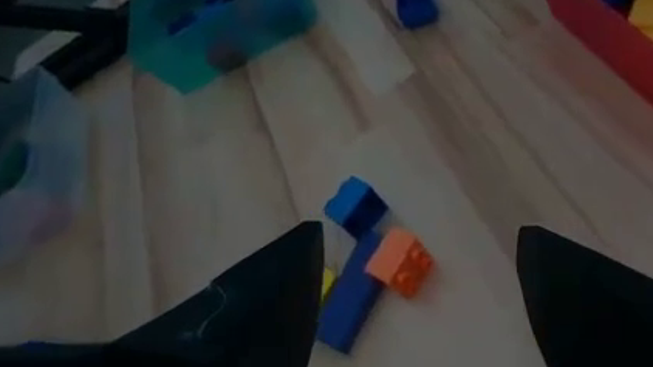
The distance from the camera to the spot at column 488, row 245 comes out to 0.303 m.
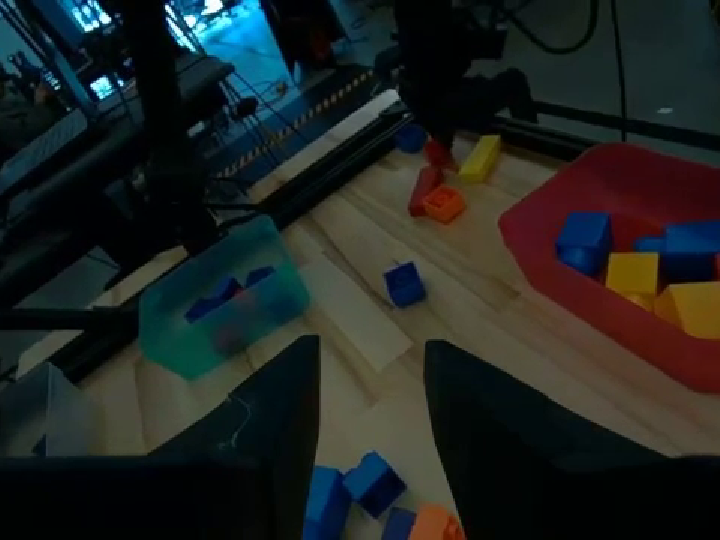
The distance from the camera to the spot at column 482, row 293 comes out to 0.442 m.
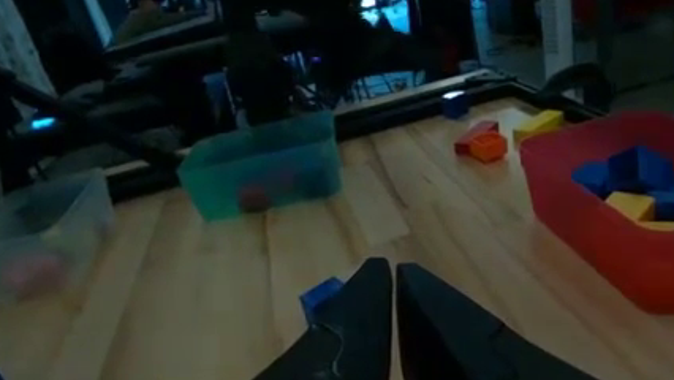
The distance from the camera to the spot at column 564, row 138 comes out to 0.450 m.
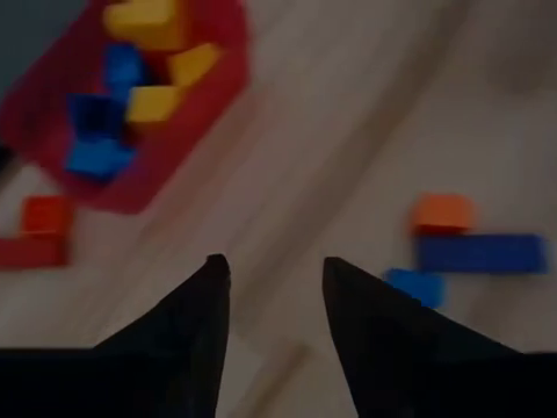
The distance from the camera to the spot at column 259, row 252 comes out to 0.286 m.
